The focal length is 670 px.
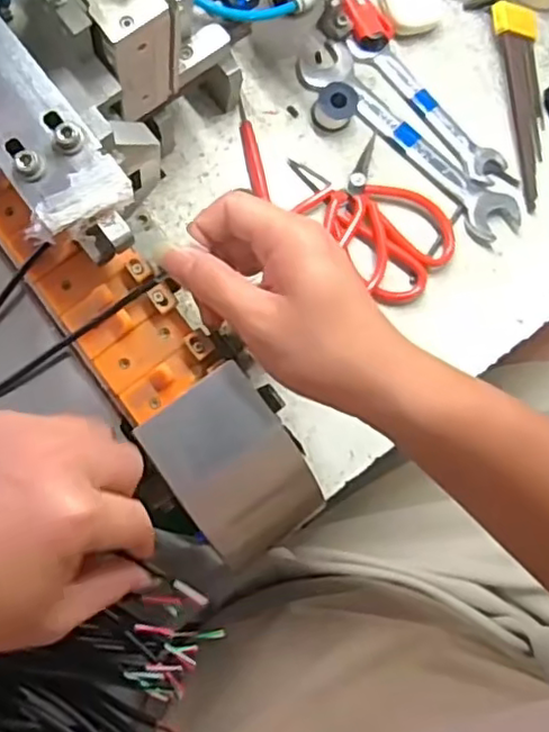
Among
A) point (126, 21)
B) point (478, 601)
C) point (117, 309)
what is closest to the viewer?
point (126, 21)

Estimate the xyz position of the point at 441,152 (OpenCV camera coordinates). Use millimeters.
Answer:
(119, -163, 507)

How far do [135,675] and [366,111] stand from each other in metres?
0.399

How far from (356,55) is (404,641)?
15.71 inches

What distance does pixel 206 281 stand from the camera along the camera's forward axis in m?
0.315

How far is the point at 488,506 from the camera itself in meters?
0.359

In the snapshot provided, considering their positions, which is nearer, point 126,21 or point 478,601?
point 126,21

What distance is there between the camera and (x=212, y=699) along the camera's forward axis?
36.8cm

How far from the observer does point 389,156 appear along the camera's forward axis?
498 millimetres

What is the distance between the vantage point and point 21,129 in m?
0.255

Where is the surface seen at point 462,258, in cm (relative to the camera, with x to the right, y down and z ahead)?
(13.0, -8.3, 50.4)

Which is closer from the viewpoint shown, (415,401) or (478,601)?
(415,401)

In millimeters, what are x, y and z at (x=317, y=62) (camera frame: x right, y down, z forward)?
(31, -237, 500)

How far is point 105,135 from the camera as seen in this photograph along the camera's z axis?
0.264m

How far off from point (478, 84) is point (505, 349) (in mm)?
203

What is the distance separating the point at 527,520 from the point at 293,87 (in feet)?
1.098

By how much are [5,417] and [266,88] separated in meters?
0.339

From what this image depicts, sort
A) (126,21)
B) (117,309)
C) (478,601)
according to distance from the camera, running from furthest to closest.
(478,601)
(117,309)
(126,21)

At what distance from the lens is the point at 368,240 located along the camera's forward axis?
1.603 ft

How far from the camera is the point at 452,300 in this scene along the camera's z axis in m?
0.500

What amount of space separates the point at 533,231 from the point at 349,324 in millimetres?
273

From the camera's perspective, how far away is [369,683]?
355 millimetres

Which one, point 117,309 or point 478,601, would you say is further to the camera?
point 478,601
